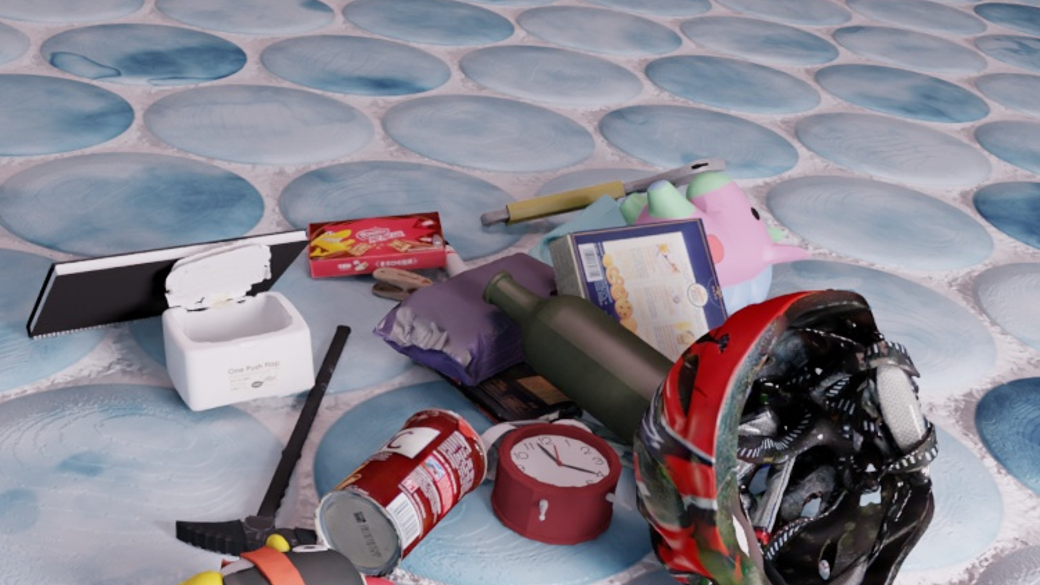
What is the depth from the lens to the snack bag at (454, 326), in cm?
110.3
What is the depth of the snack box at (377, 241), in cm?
125.3
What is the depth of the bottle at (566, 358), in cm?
99.9
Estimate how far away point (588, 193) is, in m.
1.367
